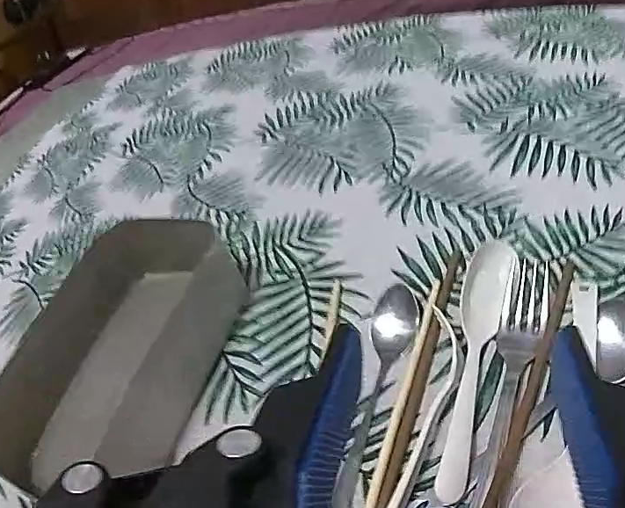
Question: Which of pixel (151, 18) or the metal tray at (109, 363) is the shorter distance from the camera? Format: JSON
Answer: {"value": "metal tray at (109, 363)"}

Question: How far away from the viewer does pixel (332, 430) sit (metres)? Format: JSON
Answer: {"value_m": 0.096}

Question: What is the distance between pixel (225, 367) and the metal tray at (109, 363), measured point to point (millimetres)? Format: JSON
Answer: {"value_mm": 101}

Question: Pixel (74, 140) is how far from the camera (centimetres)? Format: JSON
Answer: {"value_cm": 76.4}

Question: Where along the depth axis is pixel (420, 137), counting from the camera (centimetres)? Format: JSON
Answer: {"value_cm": 45.4}

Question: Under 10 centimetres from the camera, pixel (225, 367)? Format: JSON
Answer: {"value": false}

